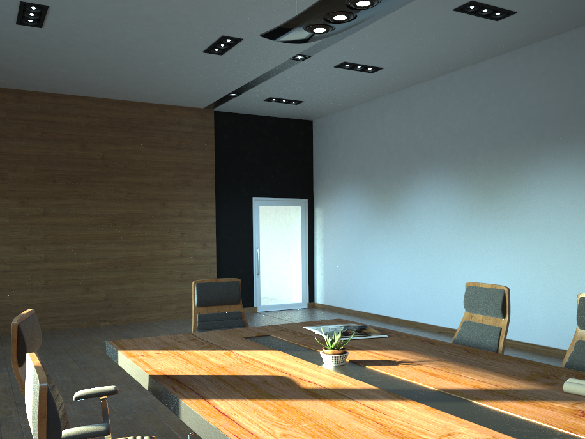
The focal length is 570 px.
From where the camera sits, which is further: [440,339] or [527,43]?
[440,339]

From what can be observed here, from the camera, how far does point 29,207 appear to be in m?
8.67

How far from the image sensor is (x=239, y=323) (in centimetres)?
435

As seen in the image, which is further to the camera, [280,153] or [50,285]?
[280,153]

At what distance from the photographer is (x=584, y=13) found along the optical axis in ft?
19.9

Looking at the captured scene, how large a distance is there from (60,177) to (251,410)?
779cm

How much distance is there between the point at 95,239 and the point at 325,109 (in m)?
4.62

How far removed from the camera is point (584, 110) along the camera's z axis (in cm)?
639

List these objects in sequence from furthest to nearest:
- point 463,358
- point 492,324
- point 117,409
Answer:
point 117,409 → point 492,324 → point 463,358

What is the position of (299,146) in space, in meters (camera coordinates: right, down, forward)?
(0.14, -1.43, 11.20)

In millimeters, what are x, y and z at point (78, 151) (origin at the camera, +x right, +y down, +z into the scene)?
(-3424, -1079, 9056)

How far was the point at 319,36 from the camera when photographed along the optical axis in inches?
125

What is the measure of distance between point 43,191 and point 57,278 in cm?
138

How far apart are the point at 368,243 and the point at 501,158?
119 inches

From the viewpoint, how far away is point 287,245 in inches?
434

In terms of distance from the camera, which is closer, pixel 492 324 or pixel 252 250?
pixel 492 324

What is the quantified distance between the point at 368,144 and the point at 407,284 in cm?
253

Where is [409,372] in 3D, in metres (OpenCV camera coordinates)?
(0.56, 0.73, 2.66)

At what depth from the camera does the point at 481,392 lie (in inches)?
91.3

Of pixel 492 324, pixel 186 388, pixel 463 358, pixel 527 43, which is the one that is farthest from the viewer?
pixel 527 43

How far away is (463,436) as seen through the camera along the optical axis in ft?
5.93

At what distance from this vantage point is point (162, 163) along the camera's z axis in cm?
973

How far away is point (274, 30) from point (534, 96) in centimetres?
487
